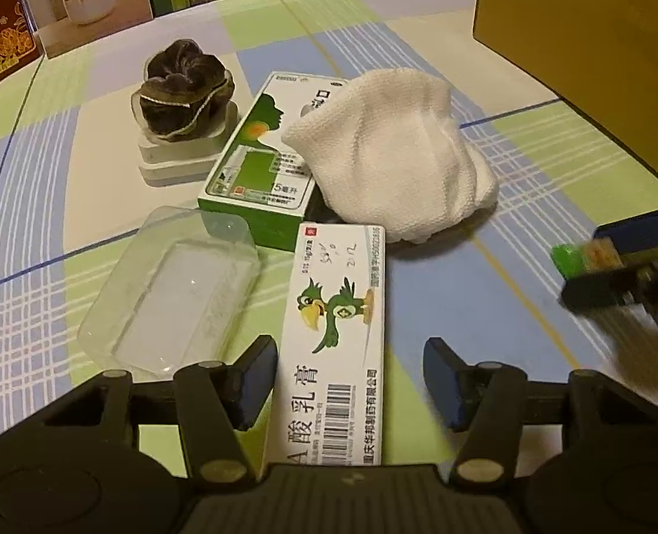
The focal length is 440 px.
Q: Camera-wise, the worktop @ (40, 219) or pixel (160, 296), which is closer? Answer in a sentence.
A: Between the worktop @ (40, 219) and pixel (160, 296), the one that comes first in depth is pixel (160, 296).
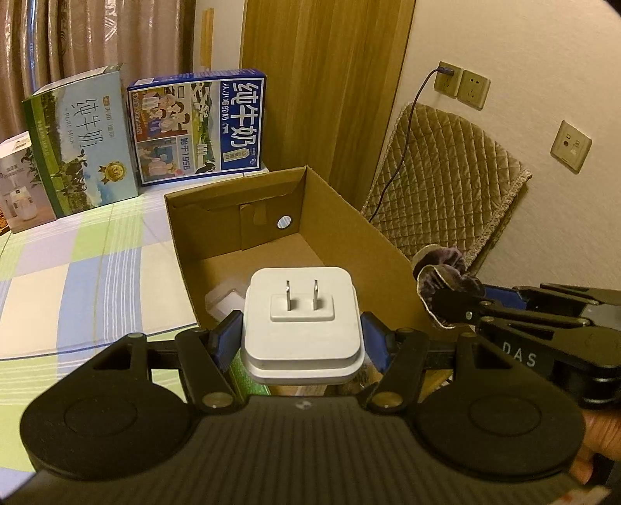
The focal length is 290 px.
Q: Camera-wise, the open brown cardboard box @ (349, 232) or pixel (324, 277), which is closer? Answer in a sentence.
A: Between the open brown cardboard box @ (349, 232) and pixel (324, 277), the one that comes first in depth is pixel (324, 277).
